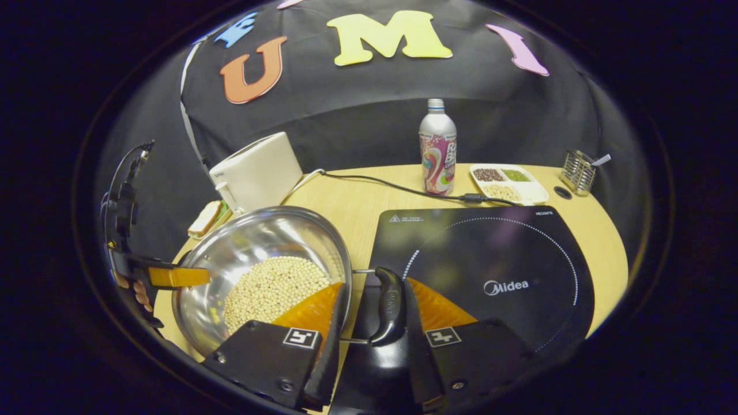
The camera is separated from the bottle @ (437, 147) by 275 millimeters.
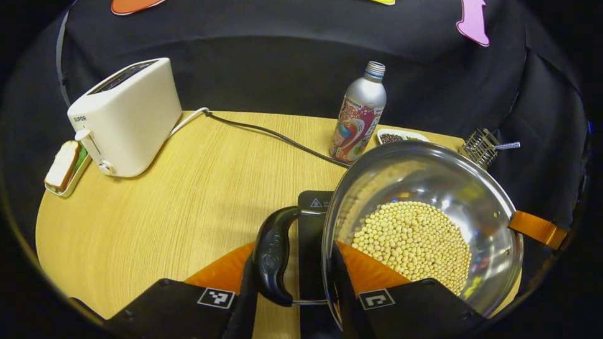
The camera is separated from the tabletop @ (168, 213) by 223 millimeters.
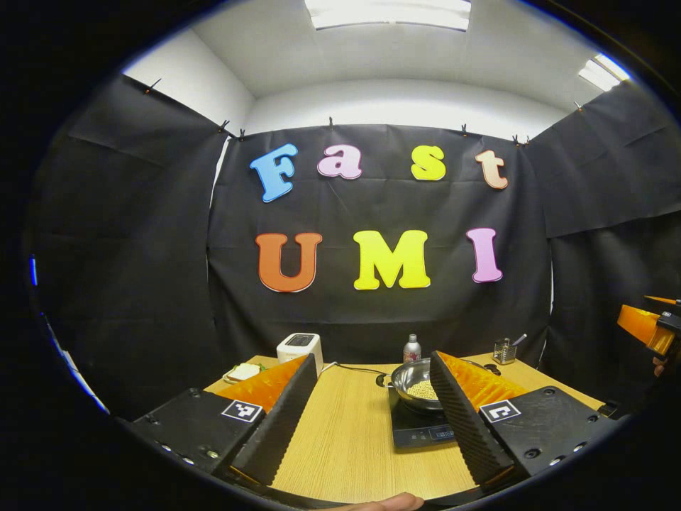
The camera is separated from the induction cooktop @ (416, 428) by 331 millimeters.
